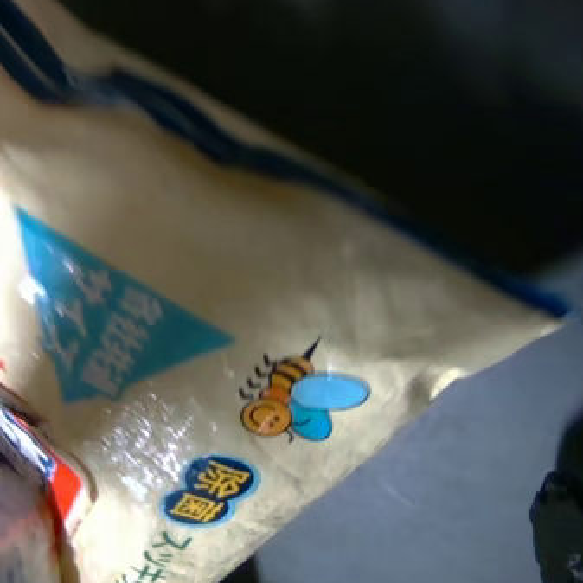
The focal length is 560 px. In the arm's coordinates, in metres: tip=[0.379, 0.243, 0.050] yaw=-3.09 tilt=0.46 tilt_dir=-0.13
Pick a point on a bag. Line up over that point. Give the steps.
Bag: at (205, 301)
Going straight down, the gripper lands at: (246, 503)
Offset right in the image ≈ -0.003 m
Offset up in the image ≈ 0.039 m
Image right, in the arm's axes = (cos(yaw), sin(yaw)) = (cos(-3.09), sin(-3.09)) = (-0.999, -0.052)
Image up, in the arm's axes = (-sin(yaw), cos(yaw)) = (0.052, -0.999)
Move = offset right · image right + offset up · image up = -0.003 · (-0.999, -0.052) + 0.039 · (0.052, -0.999) = (0.005, -0.039) m
New position = tip + move = (0.379, 0.243) + (0.005, -0.039) = (0.384, 0.204) m
Distance to move = √(0.005² + (-0.039)²) = 0.039 m
Lined up already (within 0.02 m)? 0.039 ≥ 0.02, so no
